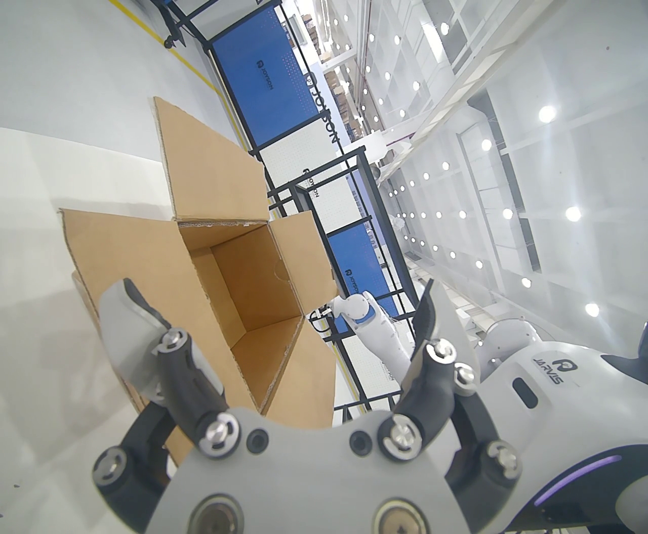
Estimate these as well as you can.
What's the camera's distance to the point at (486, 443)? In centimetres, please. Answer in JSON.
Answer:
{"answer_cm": 6.5}
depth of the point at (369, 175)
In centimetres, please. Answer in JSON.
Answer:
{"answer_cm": 104.8}
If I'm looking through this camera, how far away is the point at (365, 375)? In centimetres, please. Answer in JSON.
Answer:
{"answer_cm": 353.7}
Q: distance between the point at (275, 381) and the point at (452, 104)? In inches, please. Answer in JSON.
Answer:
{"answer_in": 234.1}
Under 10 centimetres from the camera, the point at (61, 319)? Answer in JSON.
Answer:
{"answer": false}
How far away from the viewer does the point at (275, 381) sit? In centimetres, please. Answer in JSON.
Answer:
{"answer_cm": 31.2}
